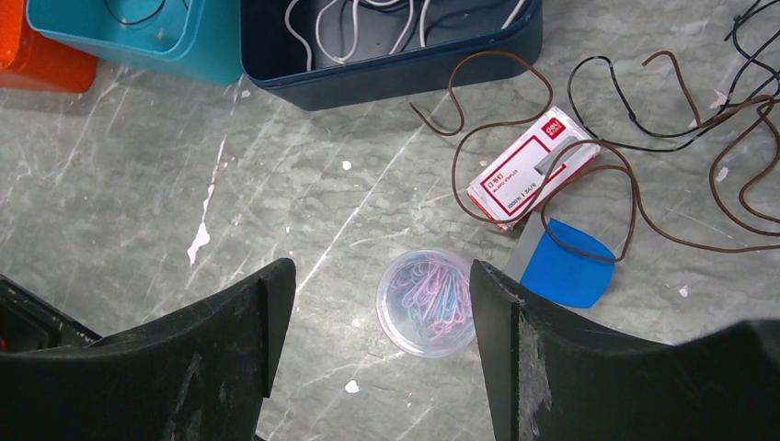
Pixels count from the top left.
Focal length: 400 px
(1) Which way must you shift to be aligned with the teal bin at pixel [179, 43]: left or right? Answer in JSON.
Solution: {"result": "left"}
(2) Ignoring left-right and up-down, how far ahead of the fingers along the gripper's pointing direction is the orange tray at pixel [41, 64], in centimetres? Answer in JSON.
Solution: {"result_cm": 25}
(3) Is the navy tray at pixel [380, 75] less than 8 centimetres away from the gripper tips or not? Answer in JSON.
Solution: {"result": false}
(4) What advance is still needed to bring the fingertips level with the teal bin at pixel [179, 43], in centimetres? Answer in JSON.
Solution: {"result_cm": 18}
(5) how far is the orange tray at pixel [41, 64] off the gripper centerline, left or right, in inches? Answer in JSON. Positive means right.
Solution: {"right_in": -12}
